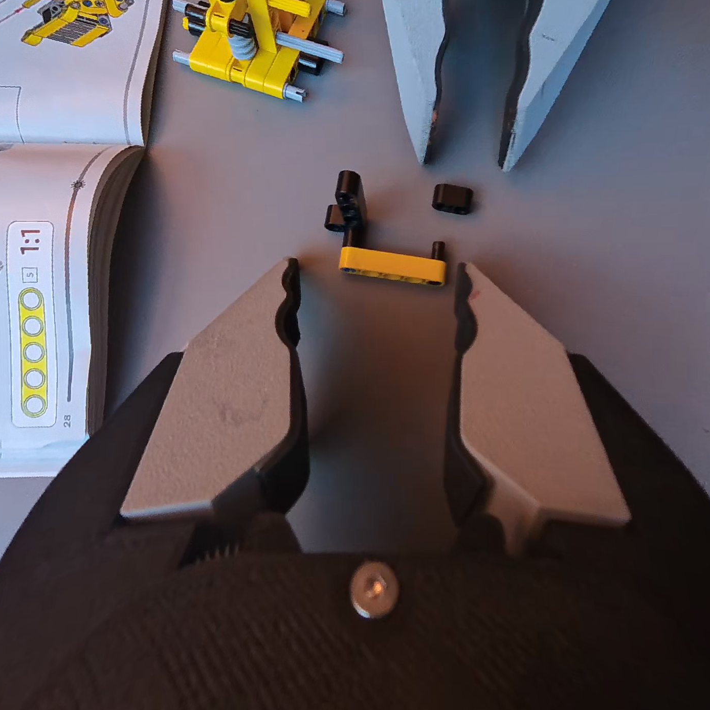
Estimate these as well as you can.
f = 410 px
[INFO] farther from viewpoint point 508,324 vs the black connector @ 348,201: the black connector @ 348,201
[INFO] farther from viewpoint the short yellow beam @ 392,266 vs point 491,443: the short yellow beam @ 392,266
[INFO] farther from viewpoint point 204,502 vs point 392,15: point 392,15
